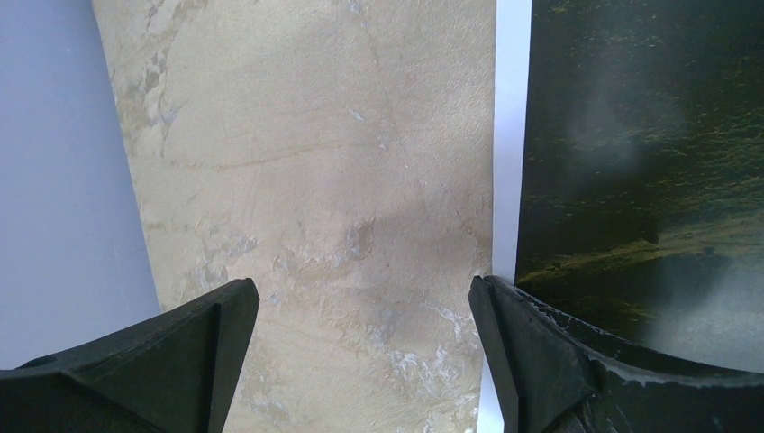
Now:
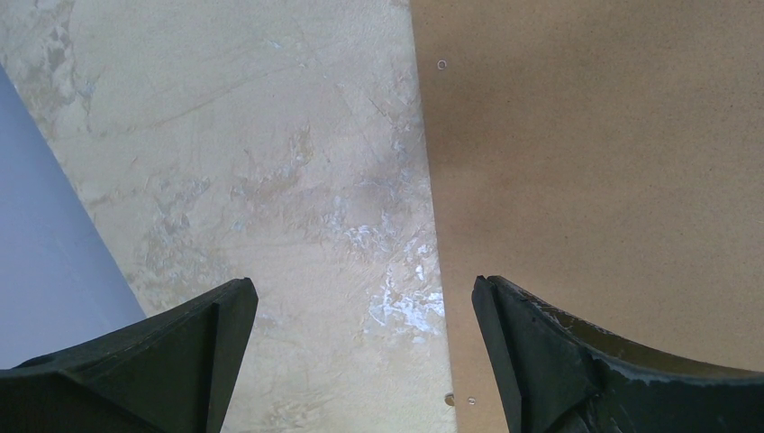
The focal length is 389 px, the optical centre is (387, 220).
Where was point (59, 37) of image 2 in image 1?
[157, 62]
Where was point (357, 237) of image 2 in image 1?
[400, 364]
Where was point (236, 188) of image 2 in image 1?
[280, 259]
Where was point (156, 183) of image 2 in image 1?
[206, 226]
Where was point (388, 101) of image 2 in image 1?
[479, 218]
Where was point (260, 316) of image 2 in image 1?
[274, 402]
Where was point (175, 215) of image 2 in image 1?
[216, 264]
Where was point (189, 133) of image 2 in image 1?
[248, 187]
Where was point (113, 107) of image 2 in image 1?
[185, 139]
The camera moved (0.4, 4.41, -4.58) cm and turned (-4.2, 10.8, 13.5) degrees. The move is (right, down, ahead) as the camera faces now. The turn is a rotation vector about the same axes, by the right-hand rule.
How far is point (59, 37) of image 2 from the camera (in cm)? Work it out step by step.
In image 1: (157, 62)
Lens distortion: small
Without the rotation = (157, 62) rotated by (4.2, -10.8, -13.5) degrees = (-8, 79)
Disparity in x = -8 - 59 = -67 px
Pixels from centre = -8 - 387 = -395 px
Depth = (focal length * move right - pixels from centre * move ahead) / disparity = (389 * 0.4 - (-395) * (-4.58)) / (-67) = (155.6 - 1809.1) / (-67) = -1653.5 / (-67) = 24.7 cm
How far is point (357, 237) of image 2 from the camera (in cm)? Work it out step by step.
In image 1: (400, 364)
Lens distortion: small
Without the rotation = (400, 364) rotated by (4.2, -10.8, -13.5) degrees = (357, 335)
Disparity in y = 335 - 237 = 98 px
Pixels from centre = 335 - 220 = 115 px
Depth = (focal length * move down - pixels from centre * move ahead) / disparity = (389 * 4.41 - 115 * (-4.58)) / 98 = (1715.49 - (-526.7)) / 98 = 2242.19 / 98 = 22.9 cm
